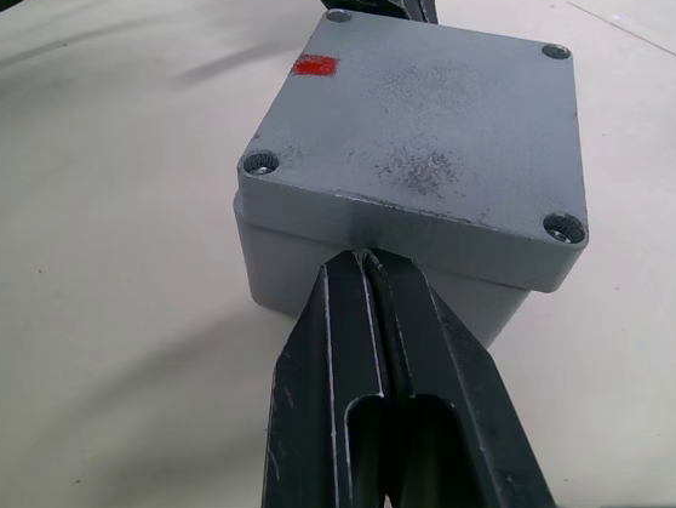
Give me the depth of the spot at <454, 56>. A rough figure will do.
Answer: The spot at <454, 56> sits about 13 centimeters away.
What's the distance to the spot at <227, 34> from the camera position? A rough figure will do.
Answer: 24 centimeters.
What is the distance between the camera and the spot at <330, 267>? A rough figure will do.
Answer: Somewhere near 9 centimeters.
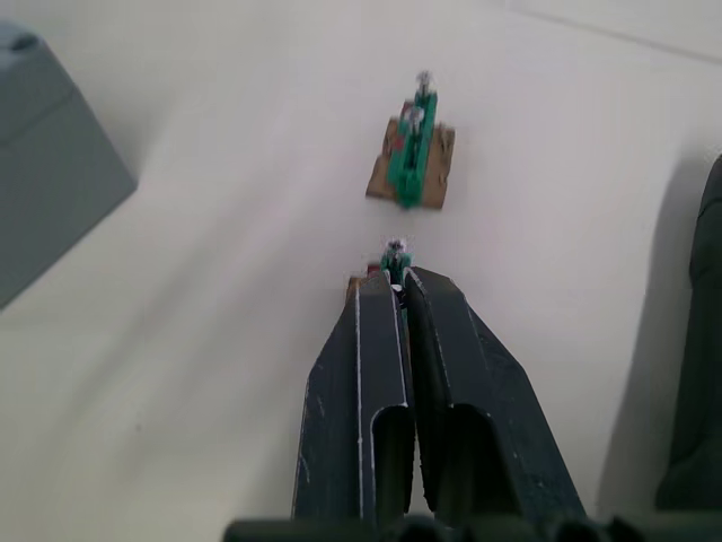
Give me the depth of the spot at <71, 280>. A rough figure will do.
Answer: The spot at <71, 280> sits about 14 centimeters away.
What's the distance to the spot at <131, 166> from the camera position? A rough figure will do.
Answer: 16 centimeters.
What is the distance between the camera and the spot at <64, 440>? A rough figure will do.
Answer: Somewhere near 11 centimeters.
